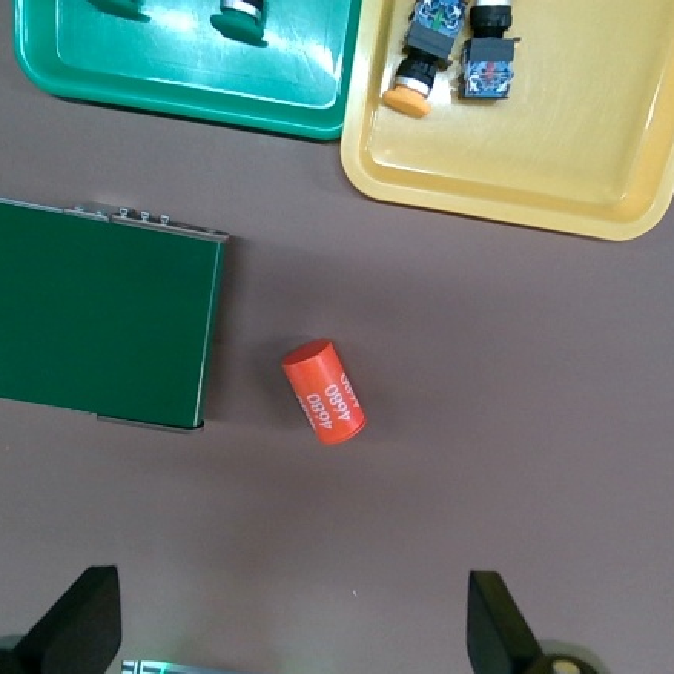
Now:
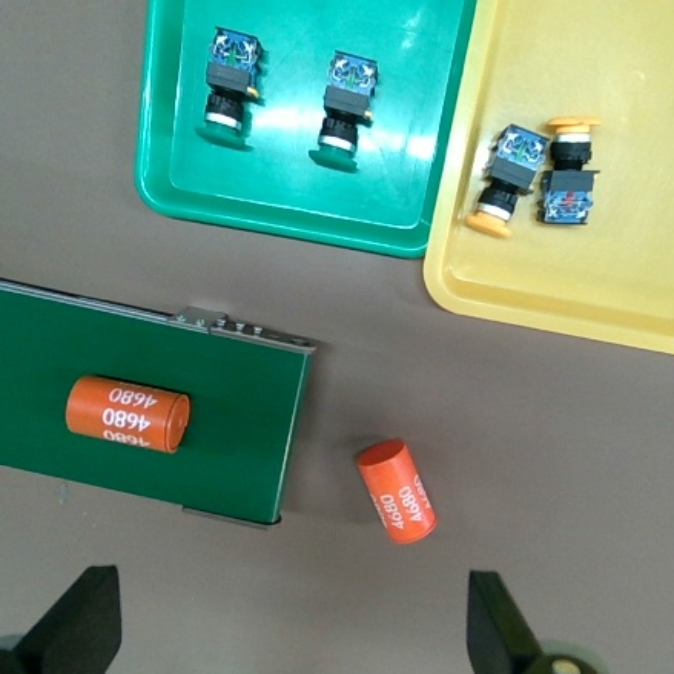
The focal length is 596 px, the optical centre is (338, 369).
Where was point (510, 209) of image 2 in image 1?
[429, 82]
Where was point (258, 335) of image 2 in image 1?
[165, 223]
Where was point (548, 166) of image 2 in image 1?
[468, 35]
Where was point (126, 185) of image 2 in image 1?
[7, 60]
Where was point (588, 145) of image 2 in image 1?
[508, 8]
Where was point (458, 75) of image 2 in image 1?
out of view
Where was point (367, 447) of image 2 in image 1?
[291, 348]
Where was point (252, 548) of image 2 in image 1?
[179, 460]
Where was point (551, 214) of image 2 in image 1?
[472, 87]
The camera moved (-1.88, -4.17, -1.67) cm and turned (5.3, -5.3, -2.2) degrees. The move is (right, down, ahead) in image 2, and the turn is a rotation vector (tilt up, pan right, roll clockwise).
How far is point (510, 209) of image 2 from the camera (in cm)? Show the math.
Match in image 1: (429, 82)
Lens distortion: small
With the camera's turn undone = (429, 82) rotated by (-5.3, 5.3, 2.2) degrees = (491, 147)
Parallax in y = 147 - 209 = -62 px
Pixels from centre = 147 - 369 = -222 px
Depth = (focal length * move down - pixels from centre * move ahead) / parallax = (596 * (-4.17) - (-222) * (-1.67)) / (-62) = (-2485.32 - 370.74) / (-62) = -2856.06 / (-62) = 46.1 cm
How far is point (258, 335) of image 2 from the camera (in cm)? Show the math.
Match in image 1: (165, 223)
Lens distortion: small
With the camera's turn undone = (165, 223) rotated by (-5.3, 5.3, 2.2) degrees = (230, 278)
Parallax in y = 278 - 335 = -57 px
Pixels from centre = 278 - 369 = -91 px
Depth = (focal length * move down - pixels from centre * move ahead) / parallax = (596 * (-4.17) - (-91) * (-1.67)) / (-57) = (-2485.32 - 151.97) / (-57) = -2637.29 / (-57) = 46.3 cm
